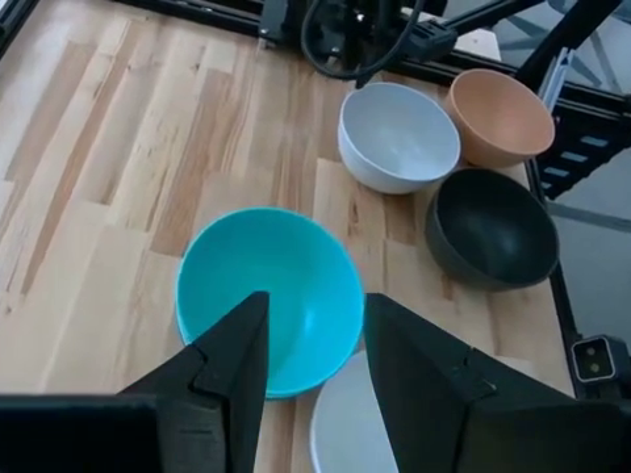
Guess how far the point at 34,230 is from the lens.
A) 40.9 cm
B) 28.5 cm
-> A
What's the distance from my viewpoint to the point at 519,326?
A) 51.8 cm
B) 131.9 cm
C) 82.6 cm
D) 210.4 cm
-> A
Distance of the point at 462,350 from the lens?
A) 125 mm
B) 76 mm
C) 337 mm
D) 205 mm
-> B
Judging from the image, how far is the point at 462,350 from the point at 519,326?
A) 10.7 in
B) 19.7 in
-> B
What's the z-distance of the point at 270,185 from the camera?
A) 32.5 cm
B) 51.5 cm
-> B
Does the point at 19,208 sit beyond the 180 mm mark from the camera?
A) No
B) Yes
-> B
